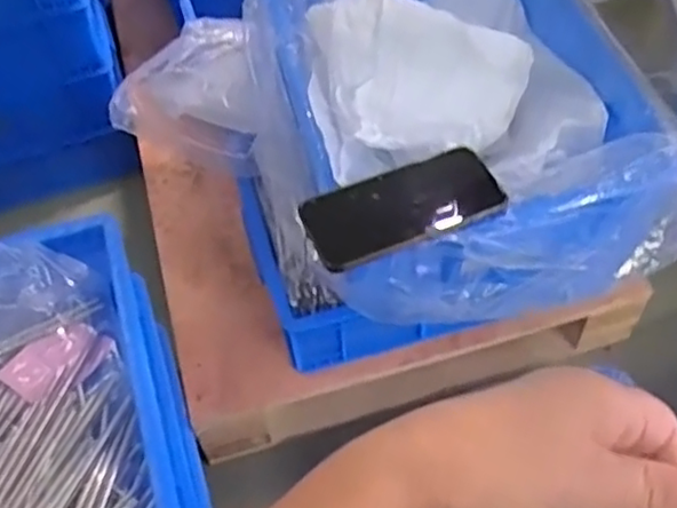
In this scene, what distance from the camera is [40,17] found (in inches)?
34.78

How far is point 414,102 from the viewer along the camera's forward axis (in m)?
0.684

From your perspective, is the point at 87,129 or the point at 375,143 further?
the point at 87,129

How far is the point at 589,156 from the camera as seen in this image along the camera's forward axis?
0.659 metres

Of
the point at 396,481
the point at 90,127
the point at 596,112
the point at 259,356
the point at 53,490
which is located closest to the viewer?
the point at 396,481

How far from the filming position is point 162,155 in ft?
3.377

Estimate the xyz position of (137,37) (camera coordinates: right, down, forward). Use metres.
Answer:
(-0.347, -0.375, 1.246)

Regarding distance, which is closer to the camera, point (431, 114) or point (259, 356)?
point (431, 114)

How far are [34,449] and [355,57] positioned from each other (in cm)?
45.5

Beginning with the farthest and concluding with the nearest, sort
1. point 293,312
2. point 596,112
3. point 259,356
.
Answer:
1. point 259,356
2. point 293,312
3. point 596,112

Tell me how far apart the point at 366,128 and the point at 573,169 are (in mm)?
194

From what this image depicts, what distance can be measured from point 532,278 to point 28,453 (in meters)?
0.471

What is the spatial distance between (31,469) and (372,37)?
49.0cm

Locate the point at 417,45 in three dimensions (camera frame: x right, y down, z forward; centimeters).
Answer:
(7.4, -19.5, 67.4)

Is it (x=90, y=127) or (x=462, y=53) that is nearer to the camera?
(x=462, y=53)

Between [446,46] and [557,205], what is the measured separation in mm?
192

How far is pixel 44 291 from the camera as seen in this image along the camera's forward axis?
0.671 meters

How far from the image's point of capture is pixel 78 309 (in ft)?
2.303

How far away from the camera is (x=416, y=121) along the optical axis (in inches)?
26.92

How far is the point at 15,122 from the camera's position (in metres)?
1.017

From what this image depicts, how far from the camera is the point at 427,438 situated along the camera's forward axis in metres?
0.268

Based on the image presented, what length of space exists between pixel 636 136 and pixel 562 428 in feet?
1.489

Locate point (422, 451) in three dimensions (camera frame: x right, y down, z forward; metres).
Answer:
(0.031, 0.073, 0.267)
